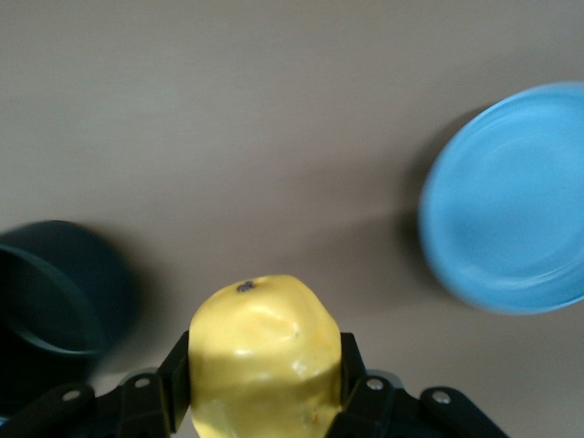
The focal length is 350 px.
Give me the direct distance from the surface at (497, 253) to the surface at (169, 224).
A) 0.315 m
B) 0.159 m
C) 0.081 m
A
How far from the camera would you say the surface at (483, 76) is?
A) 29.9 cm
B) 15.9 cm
A
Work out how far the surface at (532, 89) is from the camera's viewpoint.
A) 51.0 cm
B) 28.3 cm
B
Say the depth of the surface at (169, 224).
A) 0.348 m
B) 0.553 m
A
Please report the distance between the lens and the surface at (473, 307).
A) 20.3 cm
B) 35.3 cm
B
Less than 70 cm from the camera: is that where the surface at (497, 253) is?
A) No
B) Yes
B
